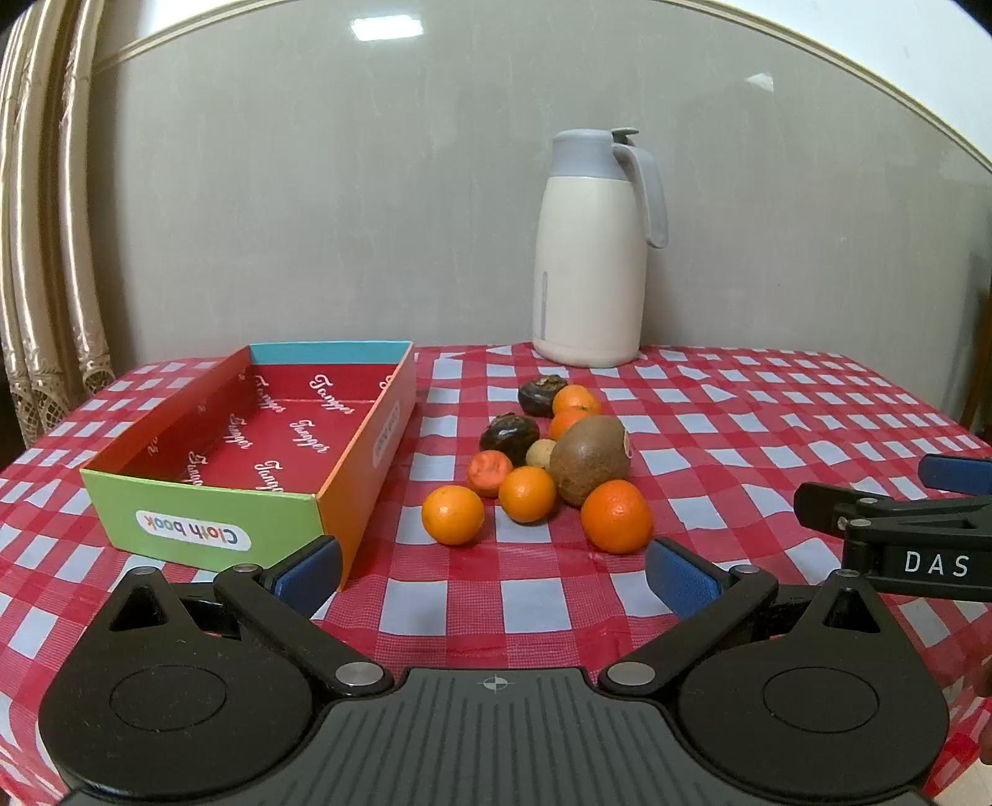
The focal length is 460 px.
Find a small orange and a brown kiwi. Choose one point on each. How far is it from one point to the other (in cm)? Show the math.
Small orange: at (528, 493), depth ≈ 25.1 cm
Brown kiwi: at (590, 454), depth ≈ 25.3 cm
Difference across the image ≈ 4.1 cm
Depth difference = 25.3 − 25.1 = 0.2 cm
Total distance = √(difference across the image² + depth difference²) = √(4.1² + 0.2²) = 4.1 cm
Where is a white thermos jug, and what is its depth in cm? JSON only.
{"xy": [604, 211], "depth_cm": 42.7}
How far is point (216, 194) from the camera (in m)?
0.504
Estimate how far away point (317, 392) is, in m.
0.407
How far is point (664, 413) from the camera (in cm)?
40.2
